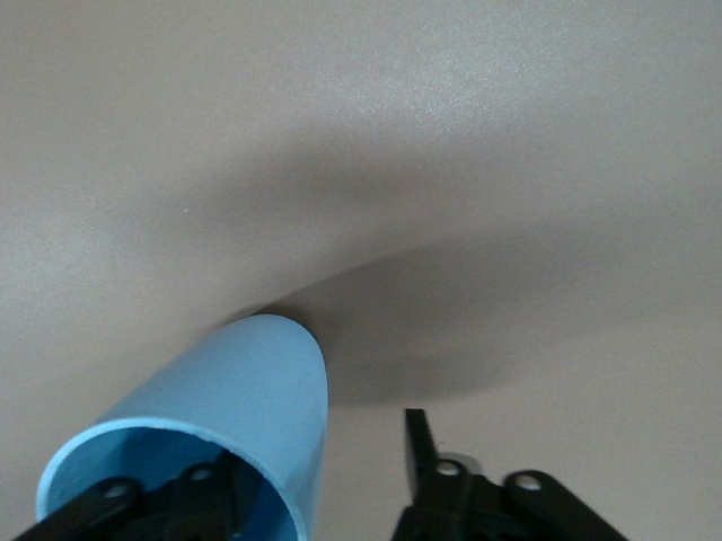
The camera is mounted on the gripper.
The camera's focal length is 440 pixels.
The spot at pixel (582, 74) or the spot at pixel (672, 424): which one is nearer the camera?
A: the spot at pixel (672, 424)
B: the spot at pixel (582, 74)
B

The spot at pixel (630, 349) or the spot at pixel (32, 402): which one is nearer the camera?
A: the spot at pixel (32, 402)
B: the spot at pixel (630, 349)
B

does the spot at pixel (333, 389) sit further than 4.1 inches away from the lens
A: Yes
B: No
A

What distance is the spot at pixel (18, 139) from the camera at?
A: 4.7 inches
B: 8.0 inches
B

please estimate depth for the spot at pixel (164, 240)
A: 4.1 inches
B: 8.4 inches
C: 16.9 inches
B

Using depth, how far is the spot at pixel (32, 402) from the spot at pixel (18, 139)?
A: 5.7 inches
B: 3.3 inches
A

Compute the norm of the vector from the spot at pixel (333, 389) to the spot at pixel (164, 240).
A: 4.5 inches
B: 2.9 inches
A

